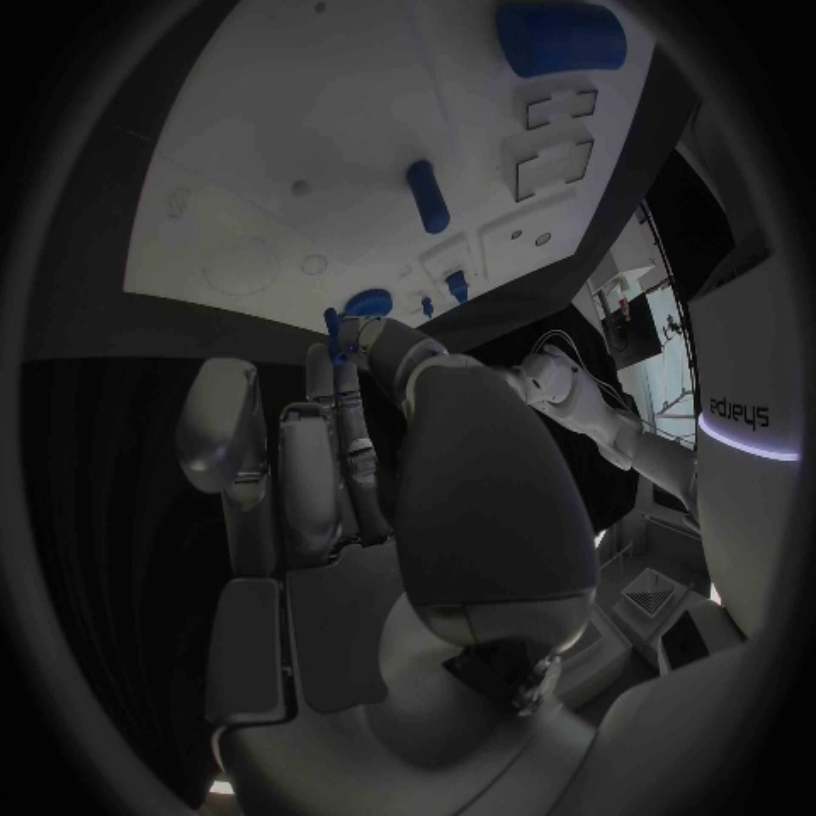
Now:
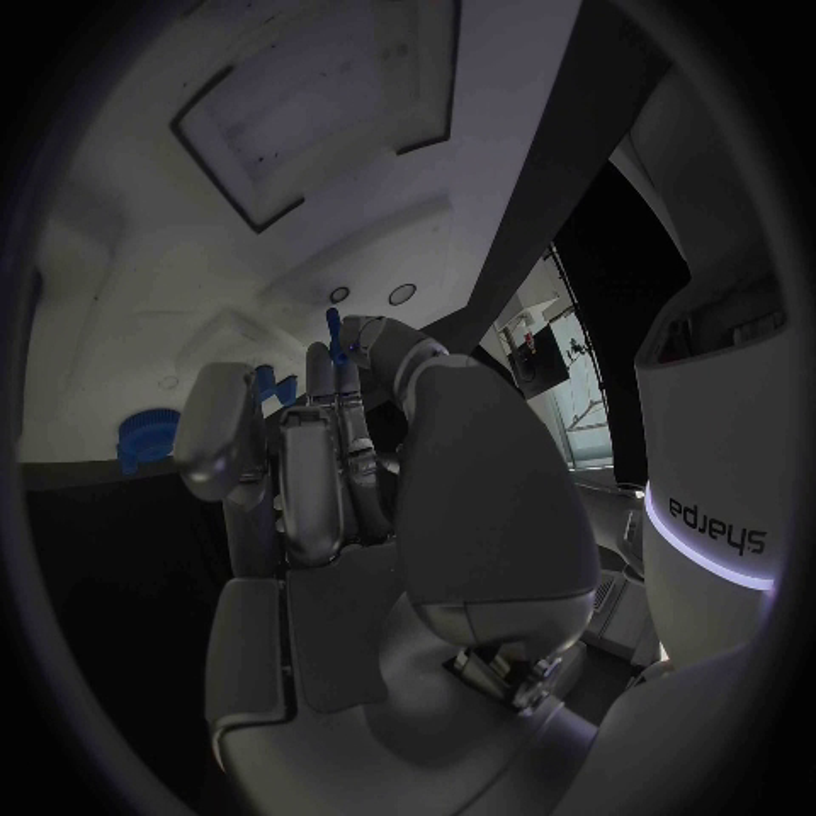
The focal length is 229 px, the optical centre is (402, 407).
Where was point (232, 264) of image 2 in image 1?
[480, 206]
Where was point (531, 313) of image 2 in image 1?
[626, 278]
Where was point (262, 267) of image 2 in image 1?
[490, 211]
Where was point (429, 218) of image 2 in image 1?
[564, 200]
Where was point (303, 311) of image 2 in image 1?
[495, 239]
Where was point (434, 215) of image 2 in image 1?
[566, 198]
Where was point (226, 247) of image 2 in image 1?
[483, 198]
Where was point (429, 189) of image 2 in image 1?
[566, 186]
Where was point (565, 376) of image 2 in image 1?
[657, 351]
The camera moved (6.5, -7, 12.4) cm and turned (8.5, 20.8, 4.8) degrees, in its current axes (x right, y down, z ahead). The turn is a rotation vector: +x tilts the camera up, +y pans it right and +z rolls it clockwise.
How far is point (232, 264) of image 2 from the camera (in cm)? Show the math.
Match in image 1: (480, 206)
Lens distortion: too large to triangulate
Estimated depth ≈ 7.6 cm
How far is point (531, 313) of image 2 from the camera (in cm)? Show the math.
Match in image 1: (626, 278)
Lens distortion: too large to triangulate
Estimated depth ≈ 139.5 cm
